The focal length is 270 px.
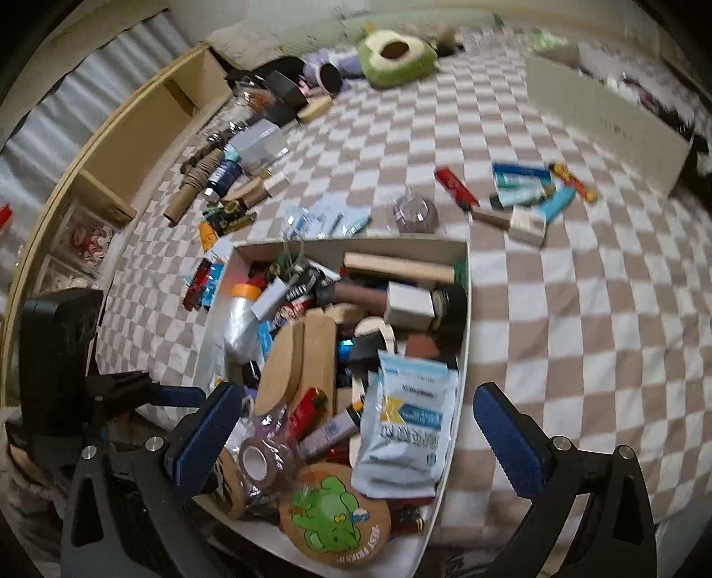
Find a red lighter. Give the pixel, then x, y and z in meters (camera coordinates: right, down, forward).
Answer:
(456,187), at (0.118, -0.142, 0.294)

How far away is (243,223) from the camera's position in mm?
411

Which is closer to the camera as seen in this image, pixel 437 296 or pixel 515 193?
pixel 437 296

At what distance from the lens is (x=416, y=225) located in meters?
0.273

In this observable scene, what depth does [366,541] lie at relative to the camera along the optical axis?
5.94 inches

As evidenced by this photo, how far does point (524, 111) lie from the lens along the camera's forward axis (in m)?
0.327

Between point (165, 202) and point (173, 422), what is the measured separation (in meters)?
0.569

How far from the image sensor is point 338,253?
0.277 m

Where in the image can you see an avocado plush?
(392, 54)

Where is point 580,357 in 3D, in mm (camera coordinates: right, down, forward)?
(200, 46, 184)

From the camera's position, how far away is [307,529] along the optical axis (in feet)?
0.553

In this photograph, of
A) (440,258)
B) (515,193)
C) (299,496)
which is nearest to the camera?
(299,496)

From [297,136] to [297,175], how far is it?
0.528 ft

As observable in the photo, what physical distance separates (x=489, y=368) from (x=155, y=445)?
0.772 feet

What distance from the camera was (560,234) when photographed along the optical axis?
0.767 feet

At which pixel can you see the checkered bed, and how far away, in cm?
(579,334), 19.2 cm

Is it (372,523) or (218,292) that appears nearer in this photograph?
(372,523)

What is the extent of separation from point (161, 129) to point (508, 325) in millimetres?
1312

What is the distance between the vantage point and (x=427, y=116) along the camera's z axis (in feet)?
1.263

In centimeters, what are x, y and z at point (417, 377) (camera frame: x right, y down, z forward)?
(4.2, 5.1, 19.0)
